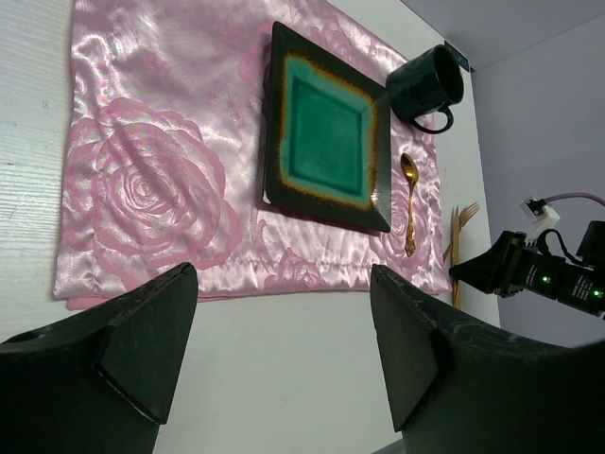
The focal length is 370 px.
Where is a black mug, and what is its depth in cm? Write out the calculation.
Position in the image: (427, 85)
Edges: (396, 113), (461, 76)
Apparent size = √((461 − 396)² + (113 − 76)²) = 75 px
Real size ≈ 11.0 cm
Depth = focal length × real size ÷ apparent size = 370 × 11.0 ÷ 75 = 54.3 cm
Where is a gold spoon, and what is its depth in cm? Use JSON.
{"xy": [410, 170], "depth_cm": 57.6}
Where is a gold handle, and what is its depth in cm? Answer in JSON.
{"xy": [410, 246], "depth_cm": 55.2}
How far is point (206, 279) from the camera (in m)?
0.328
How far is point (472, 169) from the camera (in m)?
0.752
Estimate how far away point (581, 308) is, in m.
0.467
